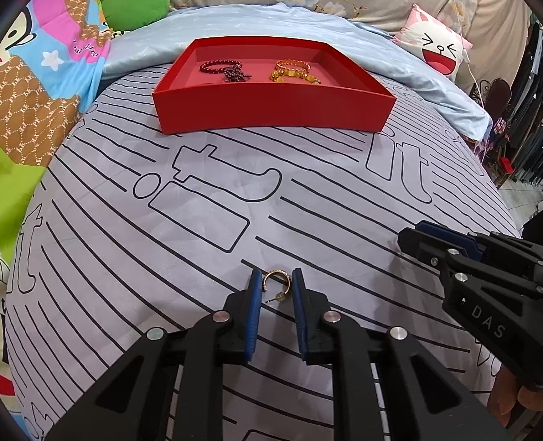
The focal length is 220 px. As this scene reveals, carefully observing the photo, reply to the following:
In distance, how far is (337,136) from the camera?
0.677ft

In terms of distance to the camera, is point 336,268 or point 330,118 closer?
point 336,268

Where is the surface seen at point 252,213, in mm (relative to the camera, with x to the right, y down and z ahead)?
(-13, -5, 152)

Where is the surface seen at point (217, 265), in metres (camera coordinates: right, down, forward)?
(-0.033, 0.028, 0.131)

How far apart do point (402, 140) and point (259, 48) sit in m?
0.29

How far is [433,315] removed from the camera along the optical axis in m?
0.12

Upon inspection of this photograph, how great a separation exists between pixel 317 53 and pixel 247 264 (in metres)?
0.40

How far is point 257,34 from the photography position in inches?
13.19

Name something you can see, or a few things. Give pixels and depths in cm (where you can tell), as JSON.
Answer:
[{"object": "dark red bead bracelet", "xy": [224, 69]}, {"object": "light blue blanket", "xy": [418, 82], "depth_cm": 36.9}, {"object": "gold hoop earring", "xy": [279, 284]}, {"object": "red tray", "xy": [272, 107], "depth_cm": 18.2}, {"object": "cartoon pillow", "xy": [438, 47]}, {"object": "grey striped bedsheet", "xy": [205, 218], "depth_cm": 14.7}]

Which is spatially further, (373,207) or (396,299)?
(373,207)

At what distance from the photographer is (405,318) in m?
0.12

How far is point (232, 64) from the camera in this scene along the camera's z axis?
0.30 m

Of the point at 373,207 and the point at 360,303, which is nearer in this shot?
the point at 360,303

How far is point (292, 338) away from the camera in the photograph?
0.11m

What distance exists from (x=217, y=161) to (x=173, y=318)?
125 millimetres

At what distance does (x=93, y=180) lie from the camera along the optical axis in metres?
0.15

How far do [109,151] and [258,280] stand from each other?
0.666ft

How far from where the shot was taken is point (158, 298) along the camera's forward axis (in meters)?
0.12
